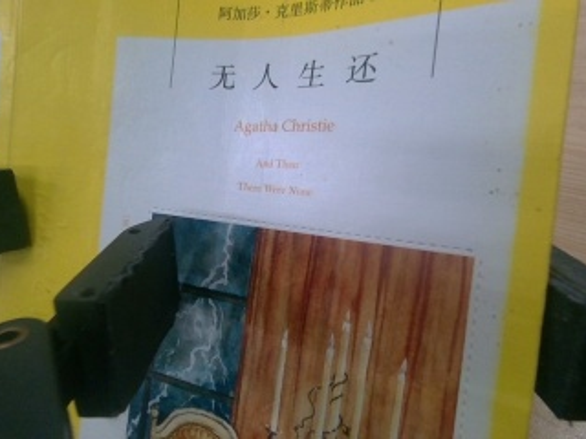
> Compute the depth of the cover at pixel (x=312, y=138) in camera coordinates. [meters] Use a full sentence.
The cover at pixel (x=312, y=138) lies at roughly 0.086 meters from the camera.
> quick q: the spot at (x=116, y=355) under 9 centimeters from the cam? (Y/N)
Y
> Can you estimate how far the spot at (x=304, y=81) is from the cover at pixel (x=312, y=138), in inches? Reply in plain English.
Straight-line distance, the cover at pixel (x=312, y=138) to the spot at (x=304, y=81): 0.6 inches.
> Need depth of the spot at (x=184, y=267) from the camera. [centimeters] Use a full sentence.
The spot at (x=184, y=267) appears at a camera distance of 8.8 centimeters.
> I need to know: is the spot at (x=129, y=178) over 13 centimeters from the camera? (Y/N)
N
